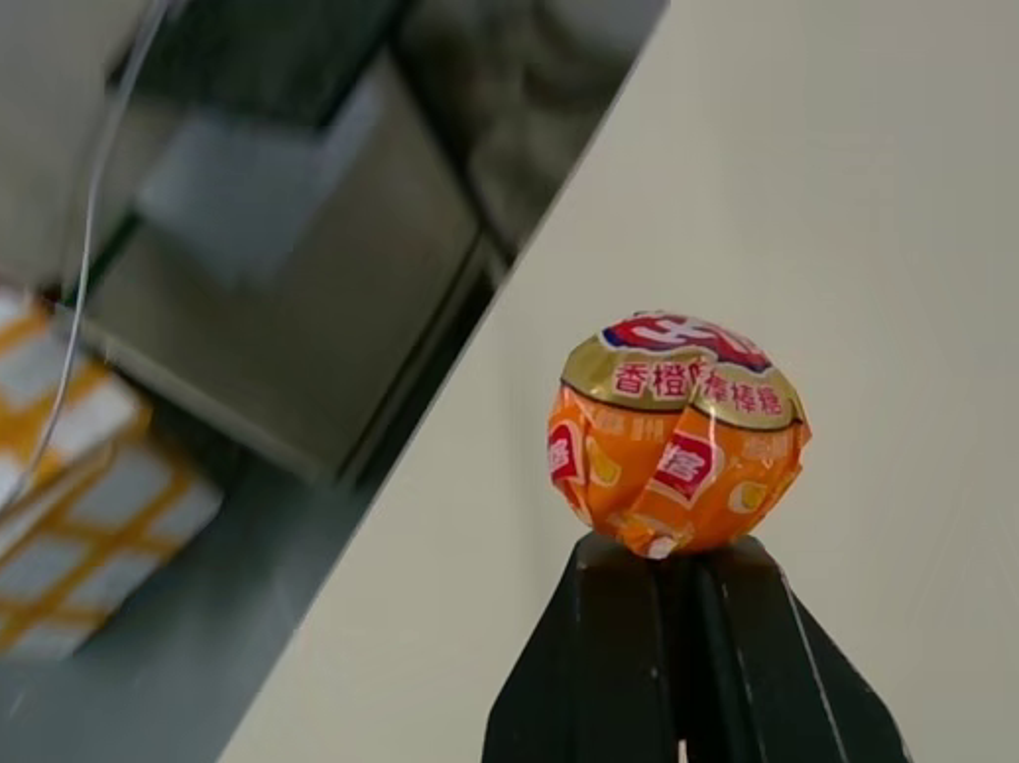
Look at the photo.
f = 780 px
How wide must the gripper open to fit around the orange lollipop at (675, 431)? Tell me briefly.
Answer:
2.6 cm, roughly.
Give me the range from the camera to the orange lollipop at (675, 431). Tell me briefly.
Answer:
Depth: 7.6 cm.
